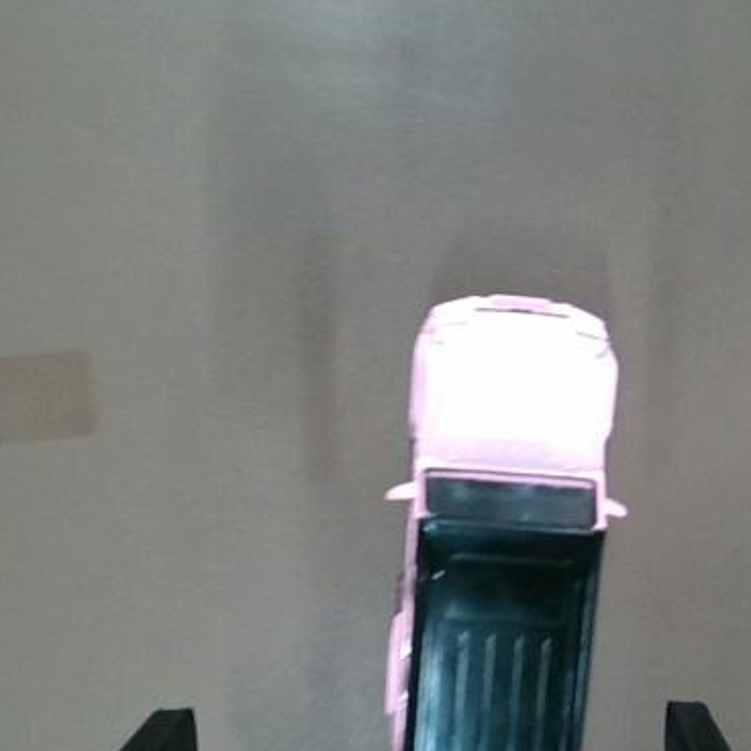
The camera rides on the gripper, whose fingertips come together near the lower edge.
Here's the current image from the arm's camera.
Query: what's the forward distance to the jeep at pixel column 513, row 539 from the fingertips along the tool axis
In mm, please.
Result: I'd say 19 millimetres.
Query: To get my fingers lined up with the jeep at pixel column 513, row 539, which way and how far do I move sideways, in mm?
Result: For the jeep at pixel column 513, row 539: 17 millimetres to the right.
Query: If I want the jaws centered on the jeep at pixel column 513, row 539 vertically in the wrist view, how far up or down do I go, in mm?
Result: The jeep at pixel column 513, row 539 is 35 millimetres up.
